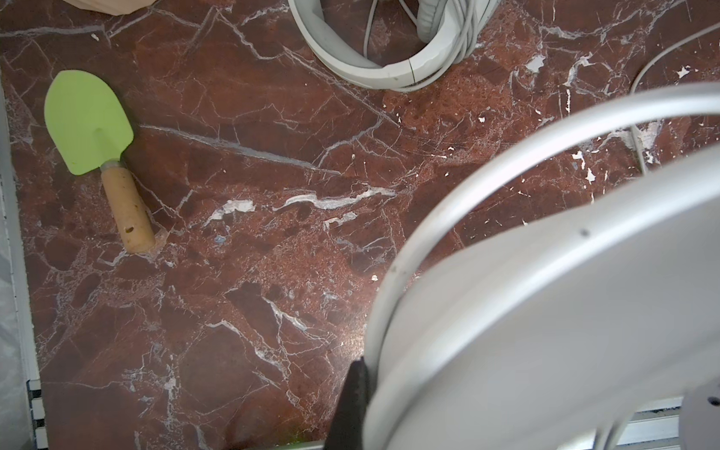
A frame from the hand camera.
> Tell me how far into the scene point (166, 306) sits, measured from the camera.
The camera is separated from point (166, 306) by 31.2 cm.
> Length of the straight line joining point (578, 166) and point (277, 381)?
Straight-line distance, point (578, 166) to point (277, 381): 37.9 cm.
> does point (207, 59) exceed 59 cm in distance from the camera
No.
